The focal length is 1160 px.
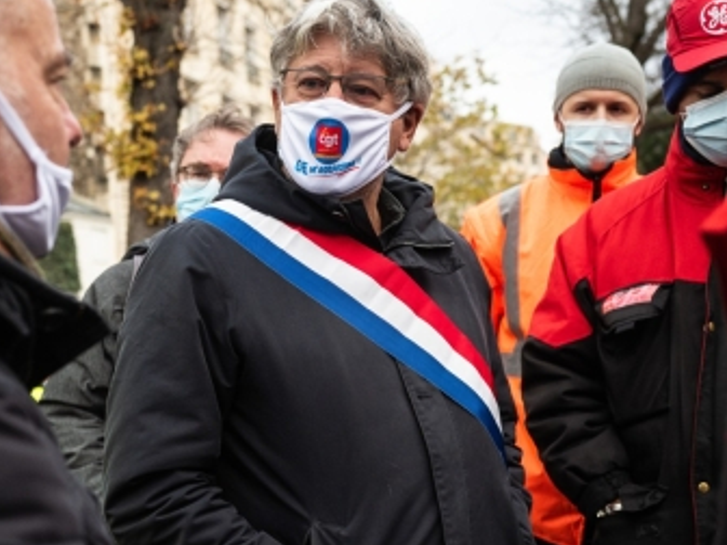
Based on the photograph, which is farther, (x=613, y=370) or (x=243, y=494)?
(x=613, y=370)

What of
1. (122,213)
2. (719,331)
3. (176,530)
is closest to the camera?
(176,530)

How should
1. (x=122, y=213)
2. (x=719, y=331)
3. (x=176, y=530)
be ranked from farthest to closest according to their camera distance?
(x=122, y=213) → (x=719, y=331) → (x=176, y=530)

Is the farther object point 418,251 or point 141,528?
point 418,251

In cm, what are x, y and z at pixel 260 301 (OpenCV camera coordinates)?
(-21, 6, 239)

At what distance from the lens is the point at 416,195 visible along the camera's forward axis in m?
2.89

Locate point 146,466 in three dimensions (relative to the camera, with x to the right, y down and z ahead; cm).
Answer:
(-43, 38, 228)

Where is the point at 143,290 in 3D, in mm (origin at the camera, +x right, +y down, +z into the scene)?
(-452, 39, 2408)

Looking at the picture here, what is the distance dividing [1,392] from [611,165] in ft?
10.3

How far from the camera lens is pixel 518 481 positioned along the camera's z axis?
9.35 feet

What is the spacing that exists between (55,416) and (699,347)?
1.90 metres

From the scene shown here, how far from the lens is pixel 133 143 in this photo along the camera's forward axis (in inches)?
396

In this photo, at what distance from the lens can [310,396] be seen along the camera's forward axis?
232cm

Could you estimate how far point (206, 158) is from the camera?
168 inches

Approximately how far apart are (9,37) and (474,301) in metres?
1.58

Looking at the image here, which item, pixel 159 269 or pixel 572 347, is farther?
pixel 572 347

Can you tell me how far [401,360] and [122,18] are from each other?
28.7 ft

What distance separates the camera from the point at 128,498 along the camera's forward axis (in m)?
2.31

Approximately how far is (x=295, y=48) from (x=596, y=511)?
4.41 ft

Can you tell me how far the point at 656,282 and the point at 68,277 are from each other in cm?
2247

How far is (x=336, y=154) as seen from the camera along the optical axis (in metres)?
2.66

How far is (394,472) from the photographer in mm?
2328

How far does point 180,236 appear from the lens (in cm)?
245
